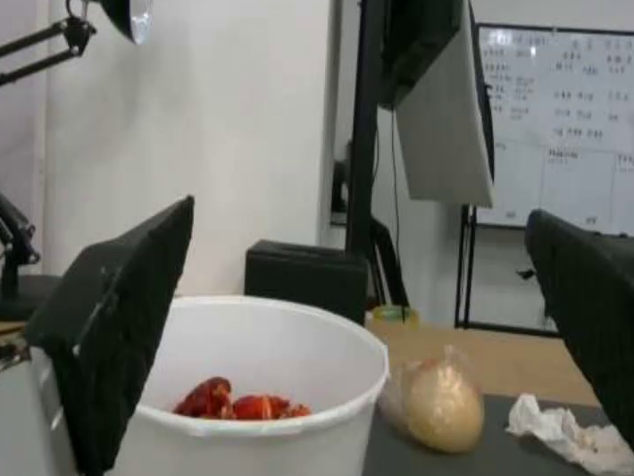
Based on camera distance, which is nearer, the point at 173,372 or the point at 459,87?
the point at 173,372

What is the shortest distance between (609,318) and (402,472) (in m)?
0.328

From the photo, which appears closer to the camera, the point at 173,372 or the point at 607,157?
the point at 173,372

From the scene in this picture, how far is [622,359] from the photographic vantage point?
0.092m

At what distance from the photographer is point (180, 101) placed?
82.8cm

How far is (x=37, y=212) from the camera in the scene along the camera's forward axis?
827 mm

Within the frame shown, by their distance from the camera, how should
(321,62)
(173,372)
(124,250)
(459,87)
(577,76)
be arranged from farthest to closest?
1. (577,76)
2. (459,87)
3. (321,62)
4. (173,372)
5. (124,250)

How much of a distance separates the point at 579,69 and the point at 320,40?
2601mm

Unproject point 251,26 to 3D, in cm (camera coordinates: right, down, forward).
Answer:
(-12.3, -29.8, 80.9)

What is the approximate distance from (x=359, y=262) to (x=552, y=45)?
2618mm

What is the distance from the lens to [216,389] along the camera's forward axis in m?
0.392

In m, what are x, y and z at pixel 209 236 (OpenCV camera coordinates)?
(-0.208, -0.003, 0.843)

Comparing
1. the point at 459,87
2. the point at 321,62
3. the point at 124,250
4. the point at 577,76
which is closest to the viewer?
the point at 124,250

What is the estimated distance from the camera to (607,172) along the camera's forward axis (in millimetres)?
2800

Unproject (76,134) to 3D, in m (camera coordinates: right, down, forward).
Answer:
(-0.468, -0.152, 0.846)

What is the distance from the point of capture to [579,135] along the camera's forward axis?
109.19 inches

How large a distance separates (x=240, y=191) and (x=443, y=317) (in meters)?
2.453

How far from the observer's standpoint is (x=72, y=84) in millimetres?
838

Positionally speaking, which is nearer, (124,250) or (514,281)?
(124,250)

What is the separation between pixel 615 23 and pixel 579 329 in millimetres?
3393

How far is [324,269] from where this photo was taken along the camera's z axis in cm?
69.8

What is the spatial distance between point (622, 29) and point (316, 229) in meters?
2.915

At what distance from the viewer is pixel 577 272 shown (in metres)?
0.105
